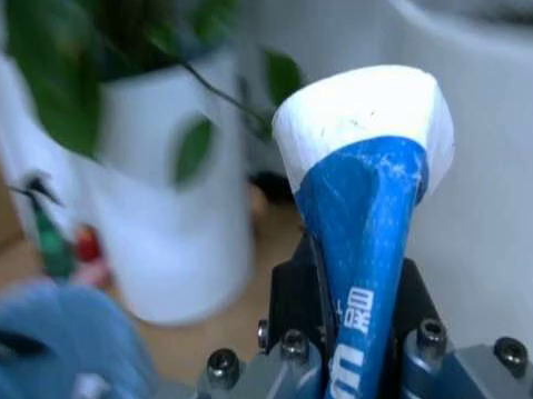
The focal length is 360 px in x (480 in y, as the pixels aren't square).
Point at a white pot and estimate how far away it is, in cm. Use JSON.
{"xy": [178, 243], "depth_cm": 73.1}
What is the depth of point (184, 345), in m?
0.819
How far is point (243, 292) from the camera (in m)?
0.888
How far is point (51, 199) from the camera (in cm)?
88.1
